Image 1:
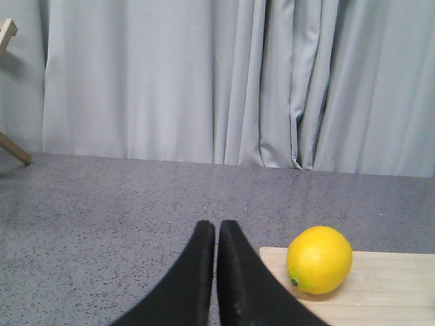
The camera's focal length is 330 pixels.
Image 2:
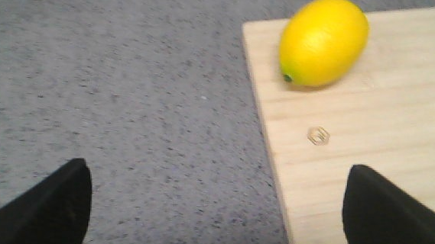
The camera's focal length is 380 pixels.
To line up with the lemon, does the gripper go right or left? right
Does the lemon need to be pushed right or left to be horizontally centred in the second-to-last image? left
